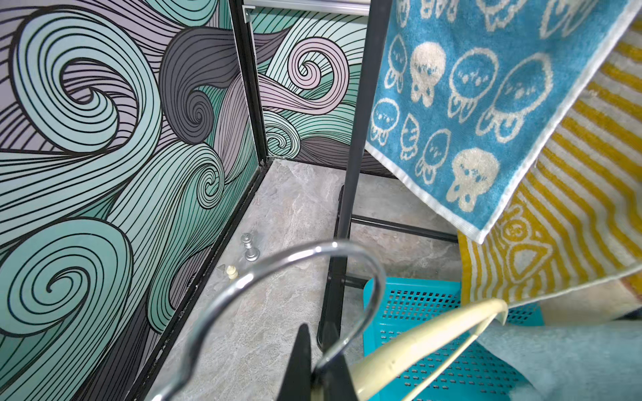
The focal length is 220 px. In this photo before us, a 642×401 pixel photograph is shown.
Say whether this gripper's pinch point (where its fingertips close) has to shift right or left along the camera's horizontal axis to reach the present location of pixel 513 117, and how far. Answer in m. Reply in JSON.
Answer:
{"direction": "right", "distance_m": 0.168}

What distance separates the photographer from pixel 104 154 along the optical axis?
277 mm

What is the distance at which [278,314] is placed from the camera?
431 mm

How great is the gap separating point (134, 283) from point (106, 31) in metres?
0.32

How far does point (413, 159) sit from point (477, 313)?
0.746 ft

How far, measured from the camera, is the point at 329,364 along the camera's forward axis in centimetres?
7.0

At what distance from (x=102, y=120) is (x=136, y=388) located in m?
0.39

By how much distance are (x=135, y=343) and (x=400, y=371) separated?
0.45 m

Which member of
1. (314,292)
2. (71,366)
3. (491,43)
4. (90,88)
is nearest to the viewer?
(491,43)

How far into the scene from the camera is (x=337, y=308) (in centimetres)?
40.9

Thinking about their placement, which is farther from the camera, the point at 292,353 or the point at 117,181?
the point at 117,181

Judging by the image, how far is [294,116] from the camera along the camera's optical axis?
66.3 cm

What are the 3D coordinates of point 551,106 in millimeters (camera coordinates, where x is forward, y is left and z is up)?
(171, -178, 70)

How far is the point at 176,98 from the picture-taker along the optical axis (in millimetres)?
369

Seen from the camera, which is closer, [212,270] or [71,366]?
[71,366]

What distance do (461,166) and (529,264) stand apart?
14.8cm

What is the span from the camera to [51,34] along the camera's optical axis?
0.21m

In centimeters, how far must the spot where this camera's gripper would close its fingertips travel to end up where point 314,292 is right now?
38.3

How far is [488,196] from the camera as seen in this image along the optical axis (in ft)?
0.73

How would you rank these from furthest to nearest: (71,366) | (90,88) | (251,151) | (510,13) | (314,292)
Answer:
(251,151)
(314,292)
(71,366)
(90,88)
(510,13)

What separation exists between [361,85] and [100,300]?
0.43m

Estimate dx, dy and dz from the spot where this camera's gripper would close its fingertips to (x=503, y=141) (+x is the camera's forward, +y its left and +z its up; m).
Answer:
(0.110, -0.170, 0.104)

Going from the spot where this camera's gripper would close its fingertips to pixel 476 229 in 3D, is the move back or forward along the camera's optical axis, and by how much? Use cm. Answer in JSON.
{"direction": "forward", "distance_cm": 14.9}

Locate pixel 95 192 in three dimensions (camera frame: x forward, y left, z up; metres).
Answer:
(0.274, 0.270, 0.014)

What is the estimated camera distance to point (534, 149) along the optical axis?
0.609 feet

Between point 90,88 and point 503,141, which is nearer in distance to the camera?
point 503,141

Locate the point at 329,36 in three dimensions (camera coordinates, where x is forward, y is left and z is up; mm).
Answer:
(516, -30, 362)
